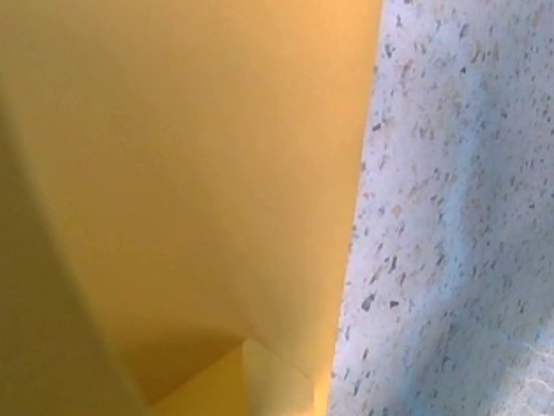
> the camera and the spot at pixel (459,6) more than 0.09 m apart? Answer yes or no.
yes
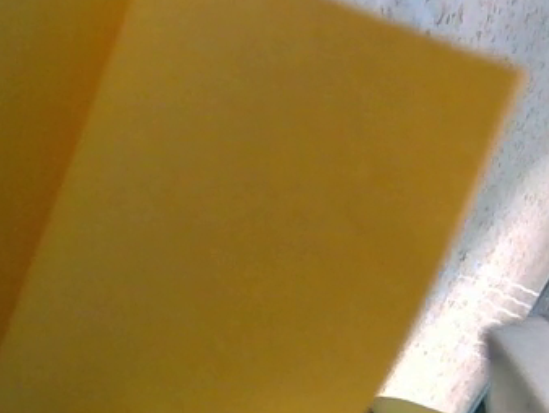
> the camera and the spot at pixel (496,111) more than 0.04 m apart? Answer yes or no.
yes
